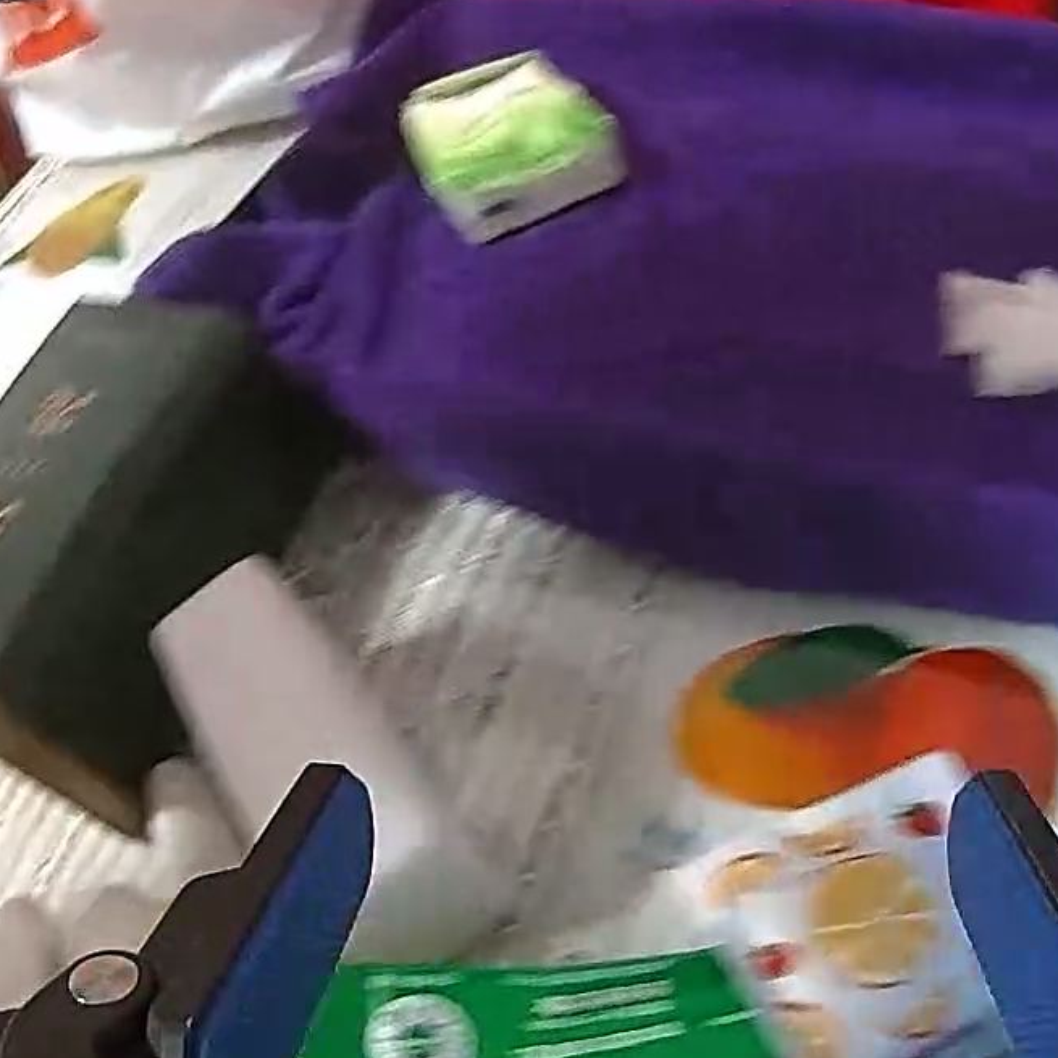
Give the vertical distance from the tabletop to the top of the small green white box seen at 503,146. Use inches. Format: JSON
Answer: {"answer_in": 1.3}
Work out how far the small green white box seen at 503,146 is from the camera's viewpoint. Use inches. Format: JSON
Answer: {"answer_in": 12.1}
